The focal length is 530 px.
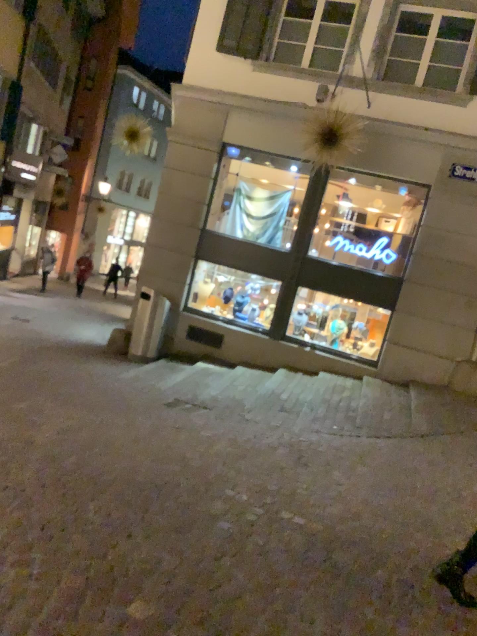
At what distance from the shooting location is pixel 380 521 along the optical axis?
339 cm

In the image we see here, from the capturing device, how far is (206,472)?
381cm

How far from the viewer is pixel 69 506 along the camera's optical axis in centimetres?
291

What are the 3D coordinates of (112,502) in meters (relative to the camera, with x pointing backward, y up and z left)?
(-3.06, -1.09, 0.72)

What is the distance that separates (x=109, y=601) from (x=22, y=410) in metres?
2.66

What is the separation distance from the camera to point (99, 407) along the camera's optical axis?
16.4ft

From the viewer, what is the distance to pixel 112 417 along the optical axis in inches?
188

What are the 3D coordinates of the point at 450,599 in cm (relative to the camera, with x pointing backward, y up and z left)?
(-255, -138, -101)

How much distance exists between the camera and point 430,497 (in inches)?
157

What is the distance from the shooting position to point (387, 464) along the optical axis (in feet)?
15.2

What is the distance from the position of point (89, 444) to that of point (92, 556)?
5.22 ft

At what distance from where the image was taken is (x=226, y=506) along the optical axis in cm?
325

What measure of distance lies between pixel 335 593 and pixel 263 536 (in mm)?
551

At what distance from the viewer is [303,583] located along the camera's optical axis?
250cm

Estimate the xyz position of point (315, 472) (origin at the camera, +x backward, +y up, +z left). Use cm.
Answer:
(-418, -126, -61)
